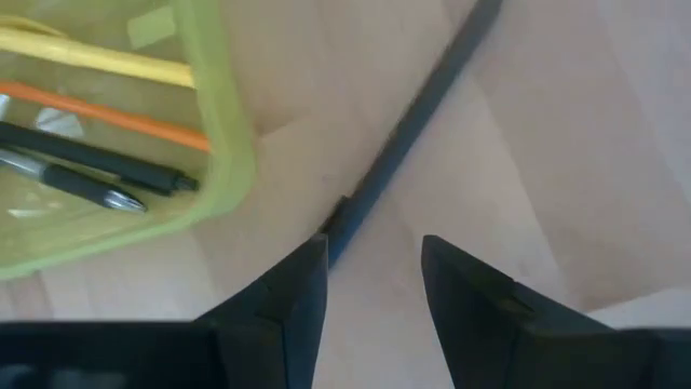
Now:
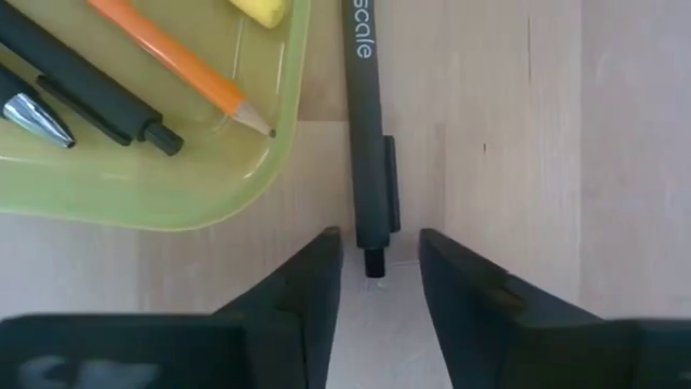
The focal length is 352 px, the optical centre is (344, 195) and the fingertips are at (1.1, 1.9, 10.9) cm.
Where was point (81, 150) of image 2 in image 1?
[152, 210]
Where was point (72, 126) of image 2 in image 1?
[143, 199]
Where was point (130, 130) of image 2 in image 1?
[167, 186]
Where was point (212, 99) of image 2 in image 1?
[197, 149]
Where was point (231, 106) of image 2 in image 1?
[205, 147]
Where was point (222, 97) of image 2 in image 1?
[199, 144]
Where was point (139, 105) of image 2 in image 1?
[169, 171]
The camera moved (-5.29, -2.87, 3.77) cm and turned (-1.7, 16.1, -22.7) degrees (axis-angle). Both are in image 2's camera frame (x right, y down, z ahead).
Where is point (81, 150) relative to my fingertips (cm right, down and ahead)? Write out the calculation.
Same point in image 1: (152, 210)
Lens distortion: small
Corrected for the turn = (152, 210) rotated by (1.7, -16.1, 22.7) degrees = (12, 87)
Shift in x = 12 − 81 = -69 px
Pixels from centre = 12 − 344 = -332 px
Depth = (focal length × move right − pixels from centre × move ahead) ÷ shift = (352 × (-5.29) − (-332) × 3.77) ÷ (-69) = (-1862.08 − (-1251.64)) ÷ (-69) = -610.44 ÷ (-69) = 8.8 cm
Right of the camera = (x − centre x) × depth ÷ focal length = (81 − 344) × 8.8 ÷ 352 = -6.6 cm
Down from the camera = (y − centre y) × depth ÷ focal length = (150 − 195) × 8.8 ÷ 352 = -1.1 cm
Offset = (right, down, depth) − fingertips = (-6.6, -1.1, 8.8) − (1.1, 1.9, 10.9) = (-7.7, -3.0, -2.1) cm
Between the fingers? no
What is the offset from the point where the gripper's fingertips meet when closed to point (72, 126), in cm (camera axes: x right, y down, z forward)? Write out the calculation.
Same point in image 1: (143, 199)
Lens distortion: small
Corrected for the turn = (143, 199) rotated by (1.7, -16.1, 22.7) degrees = (5, 69)
Shift in x = 5 − 72 = -67 px
Pixels from centre = 5 − 344 = -339 px
Depth = (focal length × move right − pixels from centre × move ahead) ÷ shift = (352 × (-5.29) − (-339) × 3.77) ÷ (-67) = (-1862.08 − (-1278.03)) ÷ (-67) = -584.05 ÷ (-67) = 8.7 cm
Right of the camera = (x − centre x) × depth ÷ focal length = (72 − 344) × 8.7 ÷ 352 = -6.7 cm
Down from the camera = (y − centre y) × depth ÷ focal length = (126 − 195) × 8.7 ÷ 352 = -1.7 cm
Offset = (right, down, depth) − fingertips = (-6.7, -1.7, 8.7) − (1.1, 1.9, 10.9) = (-7.8, -3.6, -2.2) cm
Between the fingers? no
